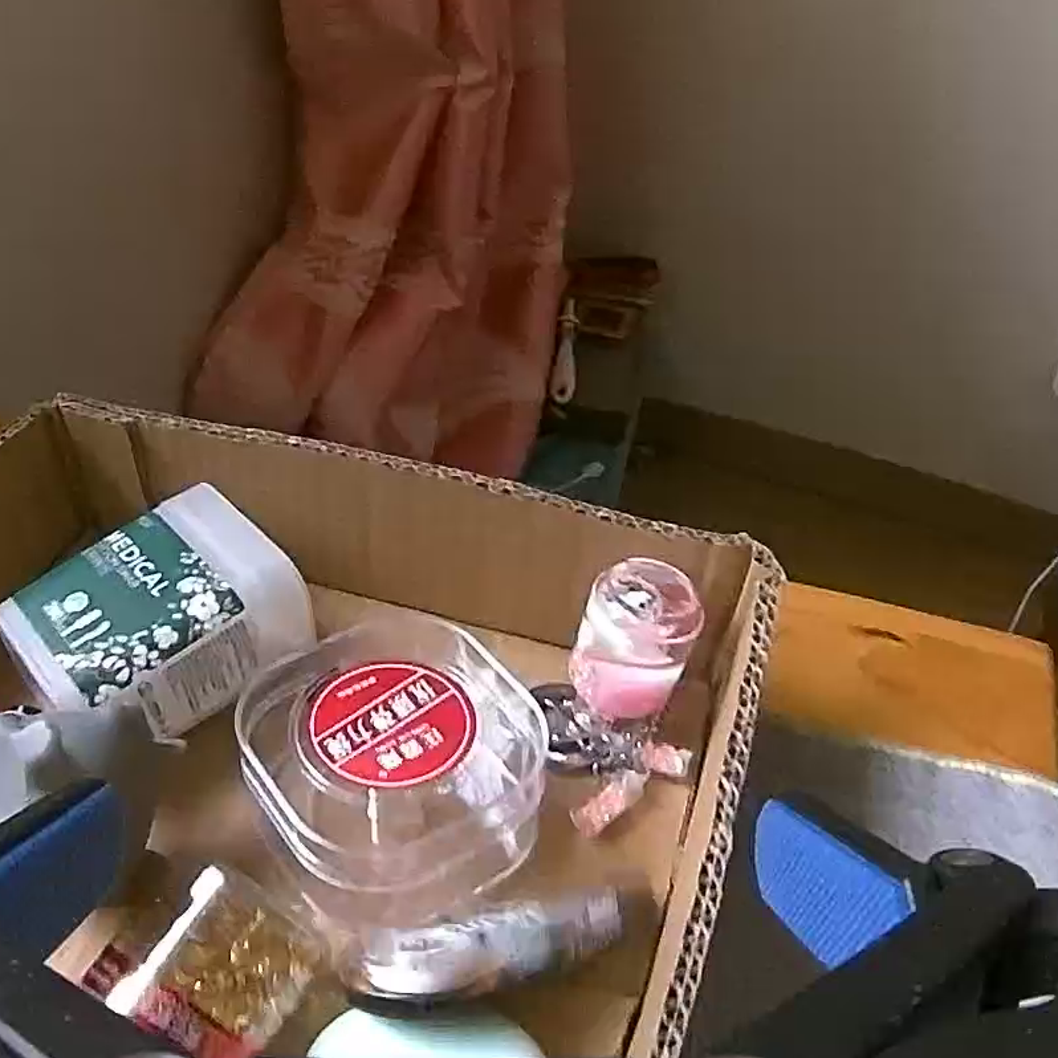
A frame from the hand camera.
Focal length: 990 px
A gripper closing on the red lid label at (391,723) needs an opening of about 4.3 cm.
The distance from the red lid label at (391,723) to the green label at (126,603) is 8.9 cm.
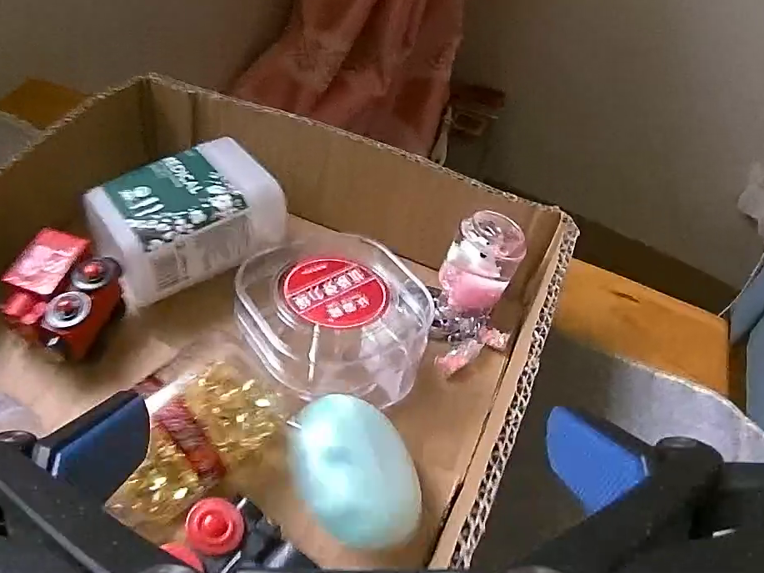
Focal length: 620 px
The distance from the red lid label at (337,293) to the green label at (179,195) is 9.1 cm.
